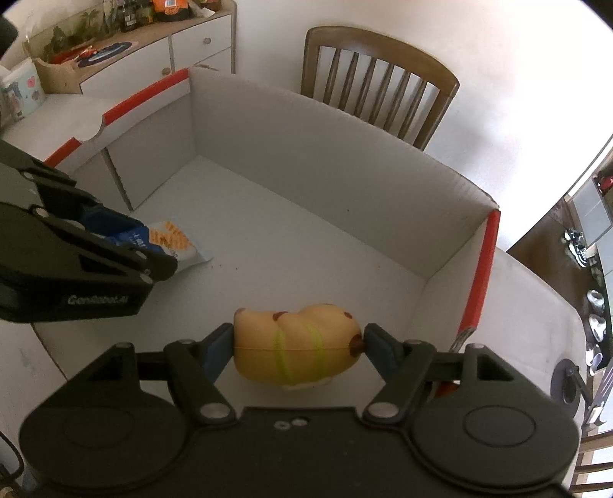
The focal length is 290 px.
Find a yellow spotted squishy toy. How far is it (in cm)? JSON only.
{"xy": [295, 341], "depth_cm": 12.6}
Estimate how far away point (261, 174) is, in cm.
26.0
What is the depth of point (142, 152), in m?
0.21
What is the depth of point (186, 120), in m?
0.24
